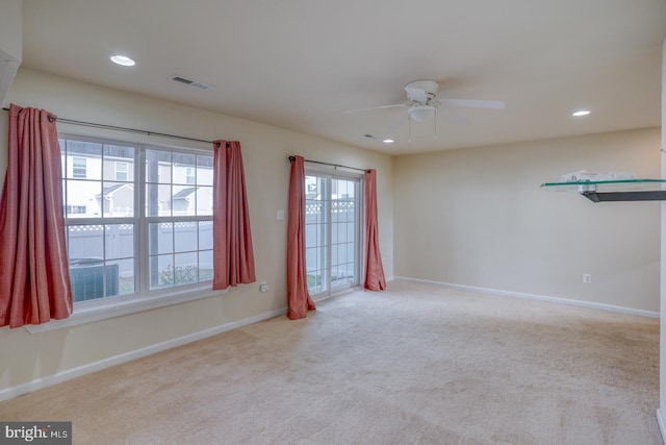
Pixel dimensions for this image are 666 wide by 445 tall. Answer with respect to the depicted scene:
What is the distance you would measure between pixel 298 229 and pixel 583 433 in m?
3.42

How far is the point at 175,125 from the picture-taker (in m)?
3.58

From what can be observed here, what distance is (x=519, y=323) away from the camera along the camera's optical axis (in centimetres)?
430

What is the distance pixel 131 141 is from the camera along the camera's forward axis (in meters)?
3.27

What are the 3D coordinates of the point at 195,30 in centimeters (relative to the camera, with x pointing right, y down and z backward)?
(-84, -116, -215)

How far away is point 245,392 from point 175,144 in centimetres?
244

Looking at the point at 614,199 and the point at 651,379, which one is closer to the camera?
the point at 614,199

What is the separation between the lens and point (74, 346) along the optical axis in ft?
9.67

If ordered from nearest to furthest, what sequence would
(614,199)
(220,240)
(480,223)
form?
(614,199), (220,240), (480,223)

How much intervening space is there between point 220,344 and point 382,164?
4.29m

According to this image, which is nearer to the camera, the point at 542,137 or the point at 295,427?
the point at 295,427

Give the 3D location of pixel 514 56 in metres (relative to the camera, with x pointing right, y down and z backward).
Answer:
(1.27, -1.16, -2.47)

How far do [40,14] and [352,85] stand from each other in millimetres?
2103

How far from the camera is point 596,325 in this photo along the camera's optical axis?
4215 mm

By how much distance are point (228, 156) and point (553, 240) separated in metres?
4.68

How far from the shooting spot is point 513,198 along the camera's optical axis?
5.52 meters

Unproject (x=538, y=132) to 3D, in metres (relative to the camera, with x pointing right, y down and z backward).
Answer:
(2.79, -1.21, -4.79)

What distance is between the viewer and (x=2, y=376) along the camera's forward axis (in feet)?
8.55

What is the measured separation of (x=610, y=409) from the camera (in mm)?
2471

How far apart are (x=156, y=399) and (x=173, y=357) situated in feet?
2.51

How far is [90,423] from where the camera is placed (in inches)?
90.7

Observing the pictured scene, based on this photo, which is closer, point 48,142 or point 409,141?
point 48,142

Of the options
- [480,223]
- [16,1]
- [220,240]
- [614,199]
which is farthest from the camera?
[480,223]
